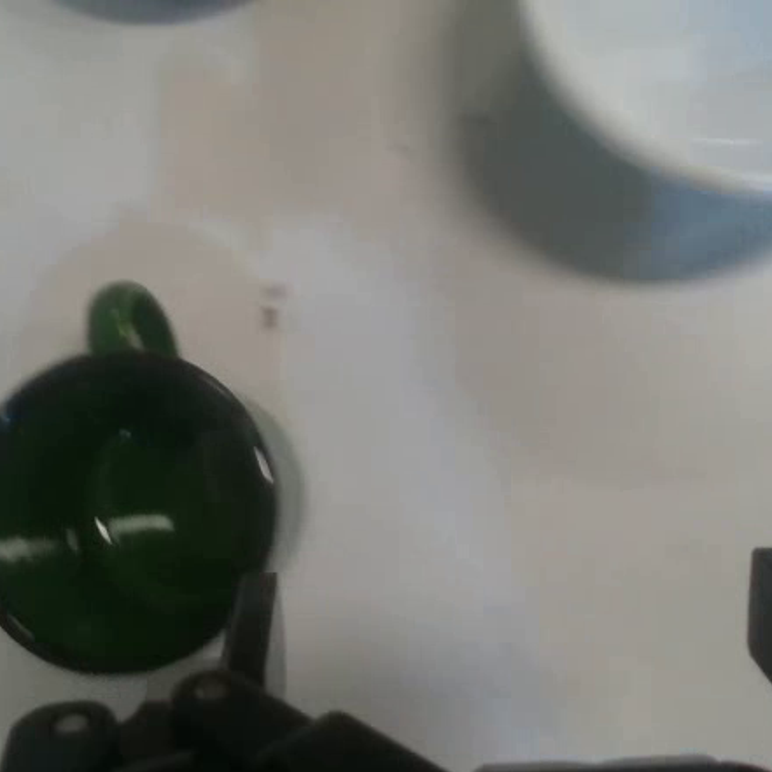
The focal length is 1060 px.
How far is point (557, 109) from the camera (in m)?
0.35
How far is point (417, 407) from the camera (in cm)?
35.1
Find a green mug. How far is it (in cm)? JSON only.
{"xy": [119, 512], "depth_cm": 36.3}
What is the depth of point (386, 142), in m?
0.35
